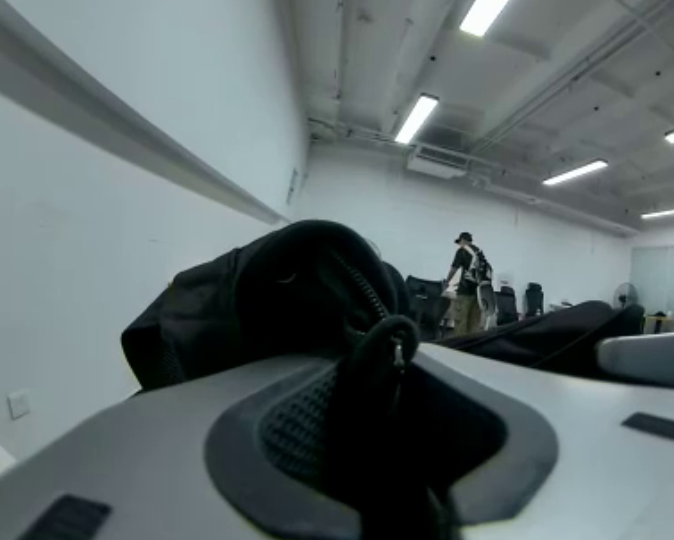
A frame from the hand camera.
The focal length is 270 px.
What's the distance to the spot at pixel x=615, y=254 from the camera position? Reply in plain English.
It's about 4.51 m away.
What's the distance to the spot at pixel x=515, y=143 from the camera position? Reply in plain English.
It's about 3.53 m away.
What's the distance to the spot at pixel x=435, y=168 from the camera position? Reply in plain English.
It's about 3.96 m away.
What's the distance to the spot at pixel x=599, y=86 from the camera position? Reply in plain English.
It's about 1.75 m away.
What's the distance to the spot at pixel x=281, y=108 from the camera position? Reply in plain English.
It's about 2.29 m away.
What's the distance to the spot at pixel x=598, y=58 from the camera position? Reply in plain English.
It's about 1.30 m away.
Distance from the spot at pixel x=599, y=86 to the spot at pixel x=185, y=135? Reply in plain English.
It's about 4.03 m.
